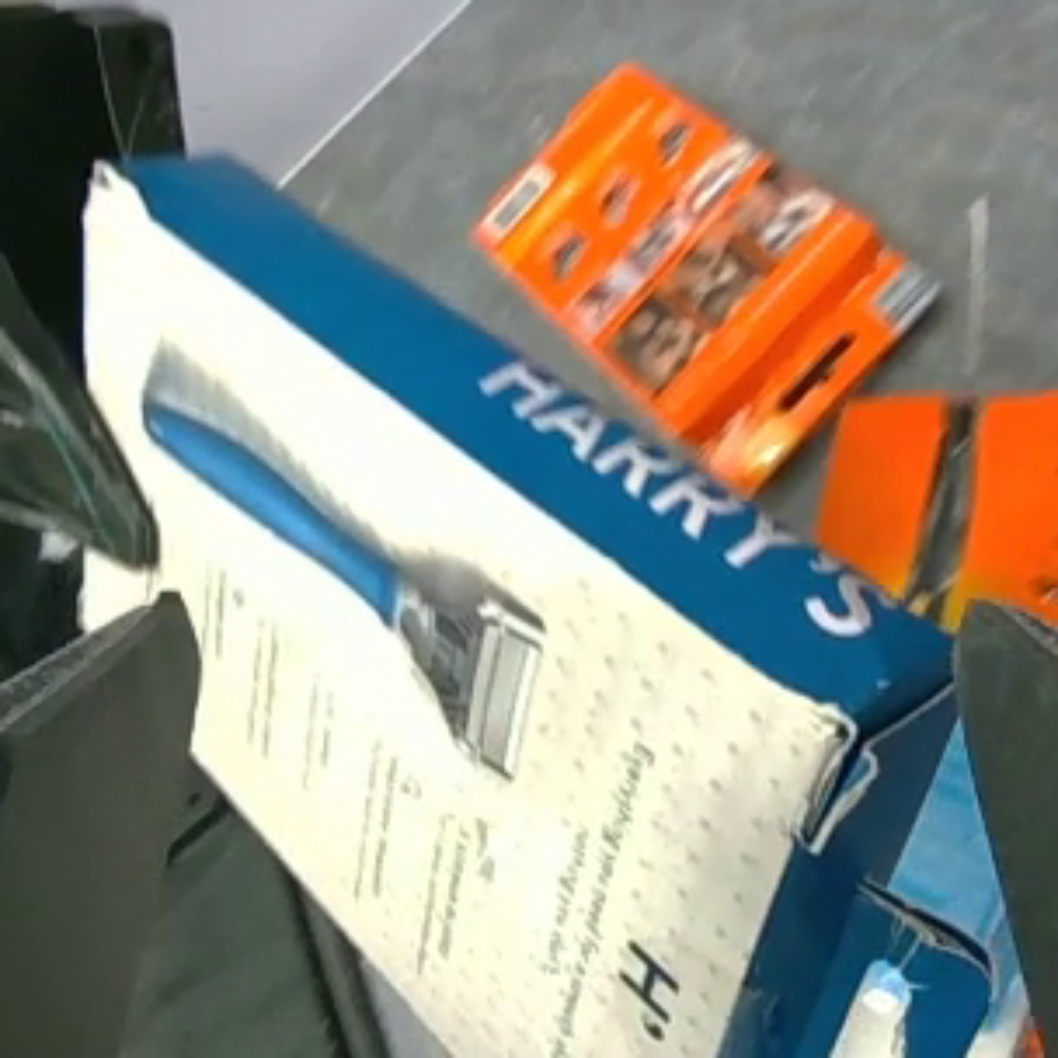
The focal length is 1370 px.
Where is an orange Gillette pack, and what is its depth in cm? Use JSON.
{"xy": [711, 273], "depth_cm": 49.7}
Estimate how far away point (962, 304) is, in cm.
45.9
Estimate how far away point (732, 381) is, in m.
0.472
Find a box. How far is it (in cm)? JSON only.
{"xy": [624, 896], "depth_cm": 19.2}
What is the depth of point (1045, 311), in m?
0.439
